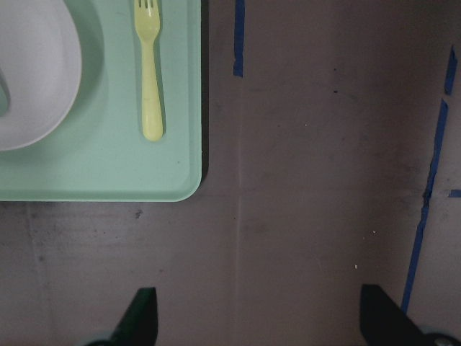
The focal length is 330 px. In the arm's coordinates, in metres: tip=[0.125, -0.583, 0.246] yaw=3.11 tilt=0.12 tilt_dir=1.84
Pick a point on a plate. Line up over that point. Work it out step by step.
Plate: pixel (40, 55)
Going straight down, the gripper lands at: (236, 179)
Gap right in the picture ≈ -0.201 m
Gap up in the picture ≈ 0.142 m
Picture right, in the arm's axes = (cos(yaw), sin(yaw)) = (cos(3.11), sin(3.11)) = (-1.000, 0.032)
Picture up, in the arm's axes = (-sin(yaw), cos(yaw)) = (-0.032, -1.000)
Move = gap right · picture right + gap up · picture up = -0.201 · (-1.000, 0.032) + 0.142 · (-0.032, -1.000) = (0.196, -0.148) m
New position = tip + move = (0.125, -0.583) + (0.196, -0.148) = (0.321, -0.731) m
Distance to move = √(0.196² + (-0.148)²) = 0.246 m
Lined up before moving (within 0.02 m)? 0.246 ≥ 0.02, so no
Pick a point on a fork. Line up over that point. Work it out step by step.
Fork: pixel (153, 101)
Going straight down, the gripper lands at: (236, 179)
Gap right in the picture ≈ -0.087 m
Gap up in the picture ≈ 0.092 m
Picture right, in the arm's axes = (cos(yaw), sin(yaw)) = (cos(3.11), sin(3.11)) = (-1.000, 0.032)
Picture up, in the arm's axes = (-sin(yaw), cos(yaw)) = (-0.032, -1.000)
Move = gap right · picture right + gap up · picture up = -0.087 · (-1.000, 0.032) + 0.092 · (-0.032, -1.000) = (0.084, -0.095) m
New position = tip + move = (0.125, -0.583) + (0.084, -0.095) = (0.209, -0.678) m
Distance to move = √(0.084² + (-0.095)²) = 0.127 m
Lined up before moving (within 0.02 m)? 0.127 ≥ 0.02, so no
